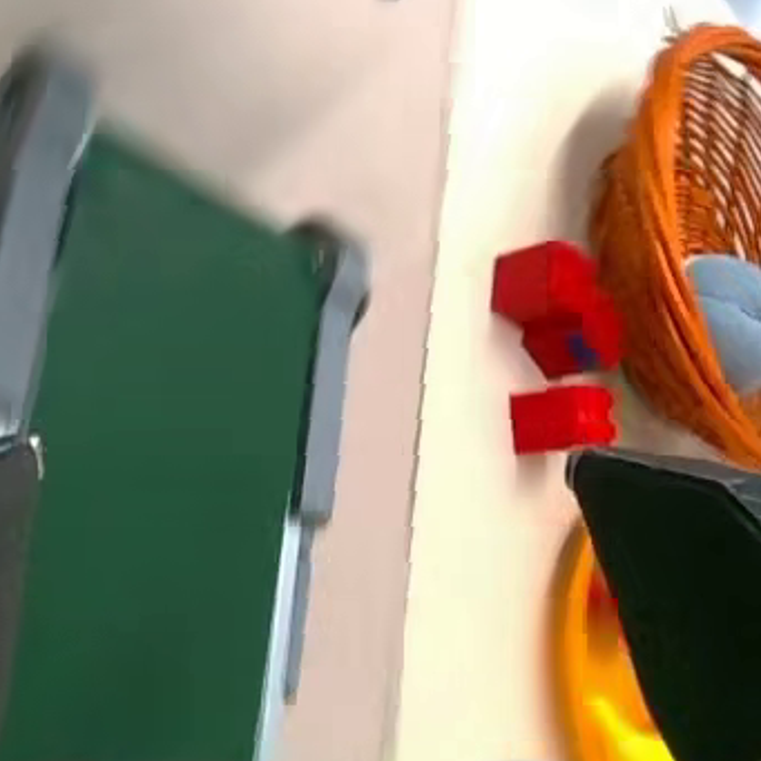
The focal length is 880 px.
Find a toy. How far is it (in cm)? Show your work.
Location: (565, 418)
Endpoints: (511, 424), (611, 412)
Size in the image = √((611 - 511)² + (424 - 412)²) = 101 px
Physical size ≈ 4.6 cm
Depth = focal length × physical size / size in the image = 880 × 4.6 / 101 = 40.1 cm
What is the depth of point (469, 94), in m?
0.45
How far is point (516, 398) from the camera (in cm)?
43.1
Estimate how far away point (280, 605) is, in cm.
23.8
